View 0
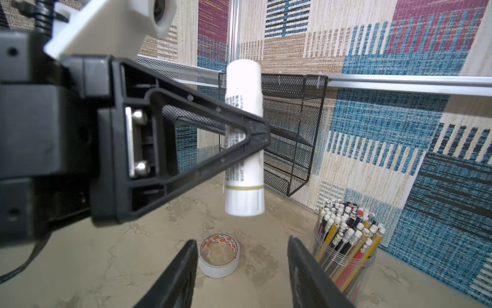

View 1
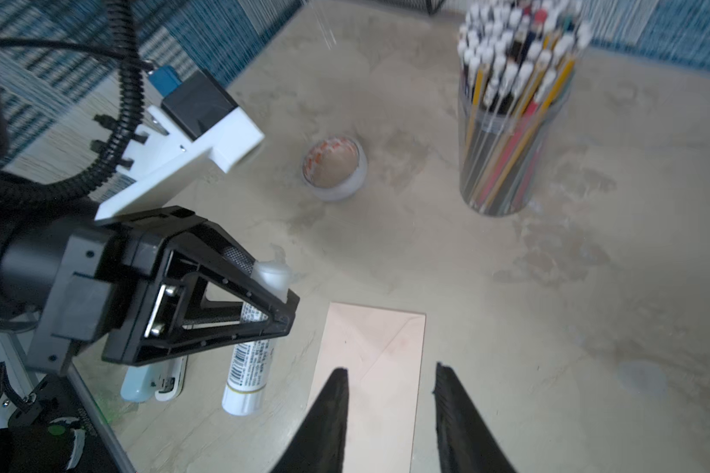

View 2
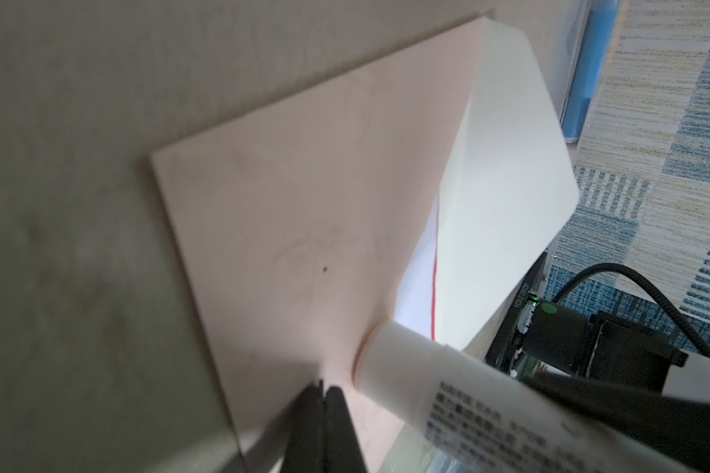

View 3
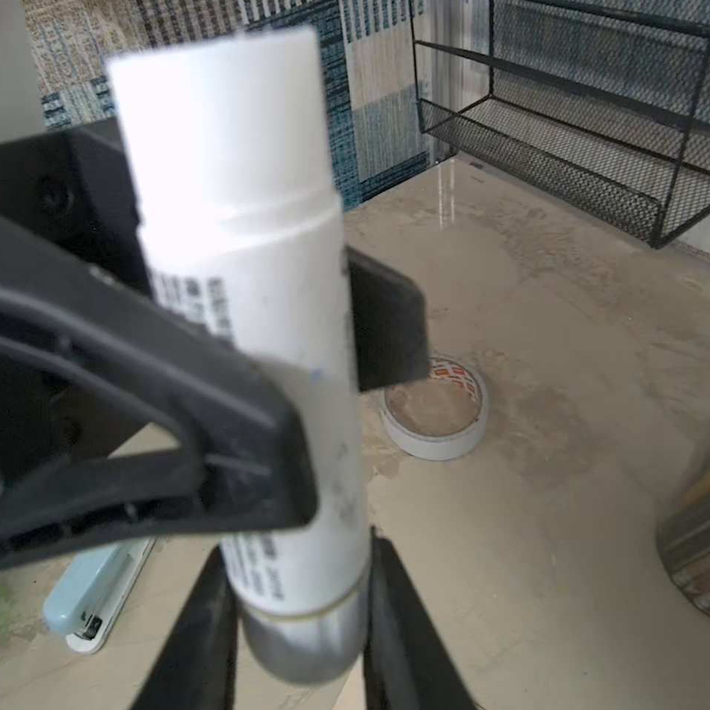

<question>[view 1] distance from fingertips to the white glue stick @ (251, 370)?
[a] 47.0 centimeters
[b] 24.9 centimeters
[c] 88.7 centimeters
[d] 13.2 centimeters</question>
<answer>d</answer>
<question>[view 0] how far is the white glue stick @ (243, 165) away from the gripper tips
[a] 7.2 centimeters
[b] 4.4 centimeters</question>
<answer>b</answer>
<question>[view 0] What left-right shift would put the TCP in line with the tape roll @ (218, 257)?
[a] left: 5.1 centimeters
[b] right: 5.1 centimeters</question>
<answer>a</answer>
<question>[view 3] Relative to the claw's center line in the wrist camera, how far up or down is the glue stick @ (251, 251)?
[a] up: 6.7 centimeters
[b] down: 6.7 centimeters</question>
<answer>a</answer>
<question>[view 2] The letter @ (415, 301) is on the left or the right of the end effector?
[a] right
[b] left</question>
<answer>a</answer>
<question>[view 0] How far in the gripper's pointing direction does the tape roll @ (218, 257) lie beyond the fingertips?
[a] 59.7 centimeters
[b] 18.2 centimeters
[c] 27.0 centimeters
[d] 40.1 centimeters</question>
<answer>b</answer>
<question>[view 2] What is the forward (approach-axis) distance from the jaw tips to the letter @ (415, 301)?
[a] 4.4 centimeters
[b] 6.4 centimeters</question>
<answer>a</answer>
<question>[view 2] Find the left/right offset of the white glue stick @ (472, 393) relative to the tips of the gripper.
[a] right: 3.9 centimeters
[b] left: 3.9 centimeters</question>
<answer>a</answer>
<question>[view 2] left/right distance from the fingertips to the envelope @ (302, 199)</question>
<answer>Left: 0.3 centimeters</answer>
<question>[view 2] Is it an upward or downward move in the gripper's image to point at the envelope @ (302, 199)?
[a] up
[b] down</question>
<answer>a</answer>
